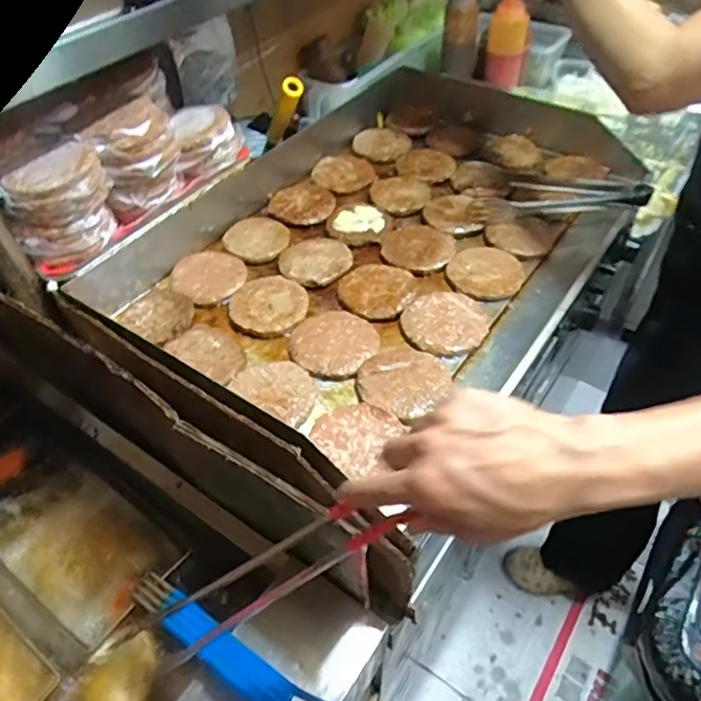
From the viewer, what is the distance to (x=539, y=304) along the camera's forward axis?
76.4cm

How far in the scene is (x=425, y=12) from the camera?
4.316 ft

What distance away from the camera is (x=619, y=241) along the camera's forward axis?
2.972ft

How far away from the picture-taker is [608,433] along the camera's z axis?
1.085 feet

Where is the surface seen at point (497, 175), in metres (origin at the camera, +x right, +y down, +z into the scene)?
(0.212, -0.253, 0.856)

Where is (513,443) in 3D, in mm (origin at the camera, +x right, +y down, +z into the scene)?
(92, 52, 334)

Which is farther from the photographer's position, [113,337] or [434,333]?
[434,333]

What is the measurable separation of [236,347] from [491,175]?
0.448m

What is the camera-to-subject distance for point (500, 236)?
0.803 meters

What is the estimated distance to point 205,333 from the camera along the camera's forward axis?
70.8 cm

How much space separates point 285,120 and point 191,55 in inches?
7.16

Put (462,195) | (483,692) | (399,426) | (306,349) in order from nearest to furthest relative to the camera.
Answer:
(399,426) < (306,349) < (462,195) < (483,692)

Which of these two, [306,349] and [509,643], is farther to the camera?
[509,643]

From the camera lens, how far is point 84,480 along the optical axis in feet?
2.441

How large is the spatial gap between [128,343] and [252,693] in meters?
0.347

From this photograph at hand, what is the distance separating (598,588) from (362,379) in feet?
3.387

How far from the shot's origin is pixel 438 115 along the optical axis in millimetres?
1026

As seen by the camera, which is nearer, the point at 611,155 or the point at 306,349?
the point at 306,349

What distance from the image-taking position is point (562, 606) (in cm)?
134.0

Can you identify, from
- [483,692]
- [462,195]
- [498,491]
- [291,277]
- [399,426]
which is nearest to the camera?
[498,491]

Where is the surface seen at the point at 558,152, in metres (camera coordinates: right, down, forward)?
(0.331, -0.316, 0.945)

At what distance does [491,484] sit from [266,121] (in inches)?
29.69

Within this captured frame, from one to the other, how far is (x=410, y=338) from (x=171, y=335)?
0.922ft
